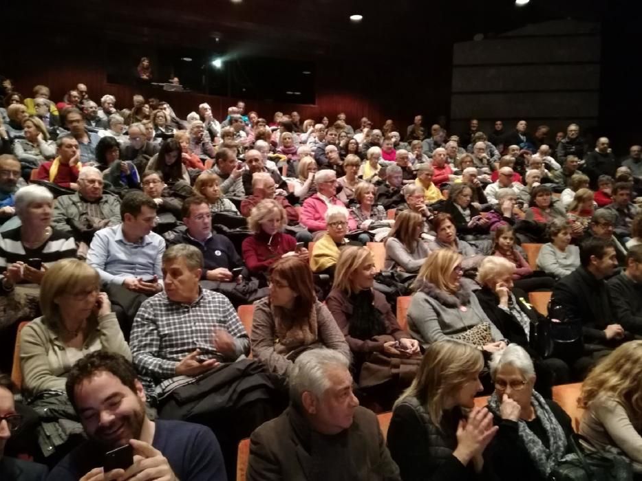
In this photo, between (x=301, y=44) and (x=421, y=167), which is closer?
(x=421, y=167)

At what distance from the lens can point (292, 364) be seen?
2062 millimetres

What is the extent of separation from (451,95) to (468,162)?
4.99 meters

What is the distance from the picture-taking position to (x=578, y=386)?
230cm

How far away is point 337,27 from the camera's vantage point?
35.4 ft

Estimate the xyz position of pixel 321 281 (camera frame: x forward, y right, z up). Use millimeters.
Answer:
(3164, 0, -216)

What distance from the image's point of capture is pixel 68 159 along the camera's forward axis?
3976 mm

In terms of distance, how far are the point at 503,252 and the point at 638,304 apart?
0.86 m

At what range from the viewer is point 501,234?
374cm

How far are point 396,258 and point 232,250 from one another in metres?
0.95

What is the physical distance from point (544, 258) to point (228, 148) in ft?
8.79

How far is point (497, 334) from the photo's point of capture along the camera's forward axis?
270 centimetres

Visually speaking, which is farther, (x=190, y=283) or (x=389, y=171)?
(x=389, y=171)

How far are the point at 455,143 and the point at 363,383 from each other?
6361 mm

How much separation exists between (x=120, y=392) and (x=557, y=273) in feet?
10.4

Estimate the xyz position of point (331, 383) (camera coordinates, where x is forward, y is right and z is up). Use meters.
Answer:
(1.49, 0.03, -0.35)

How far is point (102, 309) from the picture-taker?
6.65ft

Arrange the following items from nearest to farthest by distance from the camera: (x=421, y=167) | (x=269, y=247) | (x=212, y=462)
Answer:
1. (x=212, y=462)
2. (x=269, y=247)
3. (x=421, y=167)

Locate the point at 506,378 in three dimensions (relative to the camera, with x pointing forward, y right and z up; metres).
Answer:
(1.97, 0.61, -0.45)

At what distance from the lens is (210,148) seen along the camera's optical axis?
6.14 meters

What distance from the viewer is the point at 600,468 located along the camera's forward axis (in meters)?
1.88

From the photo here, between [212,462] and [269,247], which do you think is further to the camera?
[269,247]

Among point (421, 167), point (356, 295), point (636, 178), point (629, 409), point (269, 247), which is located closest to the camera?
point (629, 409)
